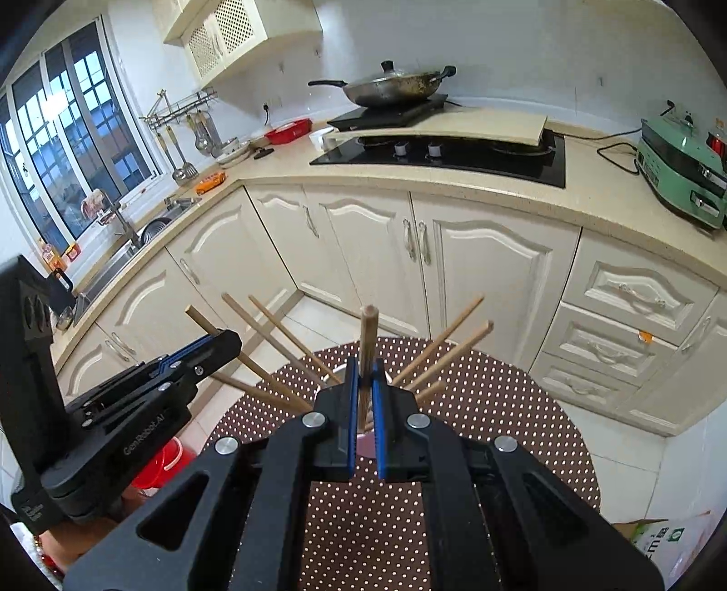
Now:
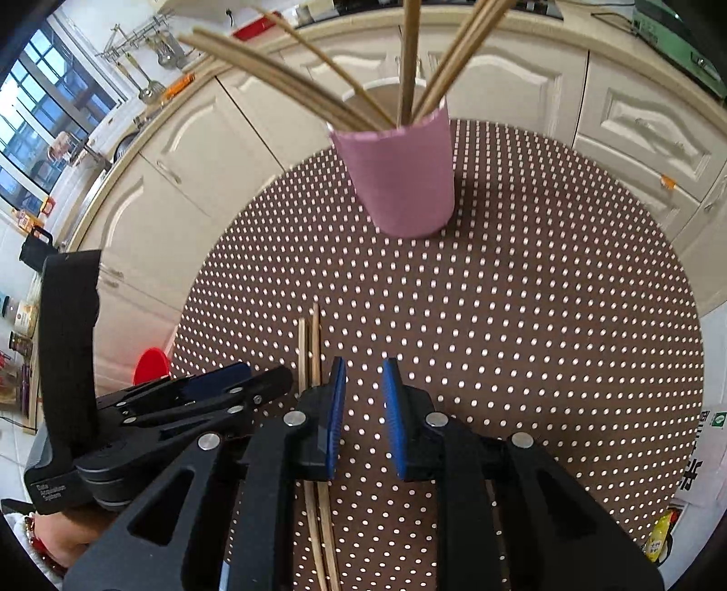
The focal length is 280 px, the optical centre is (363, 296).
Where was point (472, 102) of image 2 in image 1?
[467, 268]
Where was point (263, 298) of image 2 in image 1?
hidden
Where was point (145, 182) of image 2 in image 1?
[167, 276]
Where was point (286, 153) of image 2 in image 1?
[301, 275]
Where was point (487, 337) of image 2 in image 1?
[403, 530]
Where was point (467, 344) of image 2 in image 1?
[388, 532]
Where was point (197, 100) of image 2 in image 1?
[224, 206]
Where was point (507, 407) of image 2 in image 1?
[406, 569]
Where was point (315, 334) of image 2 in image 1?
hidden
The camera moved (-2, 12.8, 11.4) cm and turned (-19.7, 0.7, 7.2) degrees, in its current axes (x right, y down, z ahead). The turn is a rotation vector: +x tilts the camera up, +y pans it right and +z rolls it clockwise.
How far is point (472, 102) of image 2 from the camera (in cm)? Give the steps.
Same point in image 1: (467, 268)
Lens distortion: too large to triangulate
Depth by eye ≈ 49.6 cm
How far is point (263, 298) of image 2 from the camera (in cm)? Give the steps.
Same point in image 1: hidden, so can't triangulate
Depth by eye ≈ 24.7 cm
